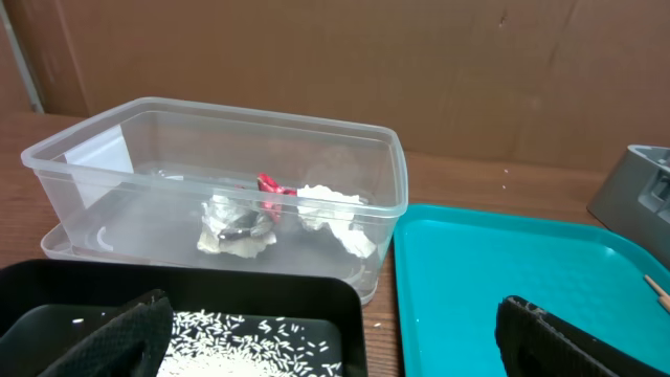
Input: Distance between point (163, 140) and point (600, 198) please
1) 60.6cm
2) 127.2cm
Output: 1)
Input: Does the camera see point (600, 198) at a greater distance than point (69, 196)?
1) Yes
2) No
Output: 1)
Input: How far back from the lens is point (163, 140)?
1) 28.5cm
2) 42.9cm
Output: 2)
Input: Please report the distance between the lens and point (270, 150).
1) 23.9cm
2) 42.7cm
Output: 2)
